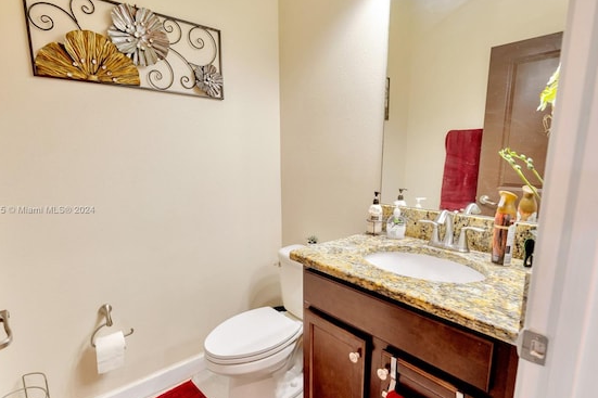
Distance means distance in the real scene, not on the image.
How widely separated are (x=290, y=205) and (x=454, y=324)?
137cm

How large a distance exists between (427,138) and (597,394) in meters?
1.15

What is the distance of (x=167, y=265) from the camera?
1647 millimetres

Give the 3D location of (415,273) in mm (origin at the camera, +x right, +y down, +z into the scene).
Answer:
(474, 306, 1227)

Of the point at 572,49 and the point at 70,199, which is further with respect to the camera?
the point at 70,199

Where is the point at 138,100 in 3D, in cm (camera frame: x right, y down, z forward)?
(-76, -47, 148)

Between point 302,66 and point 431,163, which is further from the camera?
point 302,66

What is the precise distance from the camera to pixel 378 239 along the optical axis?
1.41 m

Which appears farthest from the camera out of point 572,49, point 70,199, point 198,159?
point 198,159

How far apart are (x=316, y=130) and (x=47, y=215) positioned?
134 cm

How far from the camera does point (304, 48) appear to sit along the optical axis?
5.87 ft

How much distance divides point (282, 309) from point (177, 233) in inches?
34.6

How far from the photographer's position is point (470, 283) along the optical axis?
88 cm

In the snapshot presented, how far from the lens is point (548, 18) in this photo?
3.47 feet

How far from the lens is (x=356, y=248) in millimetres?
1242

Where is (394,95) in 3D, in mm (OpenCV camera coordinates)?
(457, -490, 1473)

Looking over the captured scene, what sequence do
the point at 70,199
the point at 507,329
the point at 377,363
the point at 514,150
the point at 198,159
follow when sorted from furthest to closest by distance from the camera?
the point at 198,159, the point at 70,199, the point at 514,150, the point at 377,363, the point at 507,329

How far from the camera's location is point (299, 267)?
1.61 m

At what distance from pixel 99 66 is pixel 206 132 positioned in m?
0.54

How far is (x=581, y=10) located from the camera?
0.40 metres

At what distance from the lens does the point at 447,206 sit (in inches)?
53.2

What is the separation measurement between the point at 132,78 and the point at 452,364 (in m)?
1.66

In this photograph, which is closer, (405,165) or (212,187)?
(405,165)
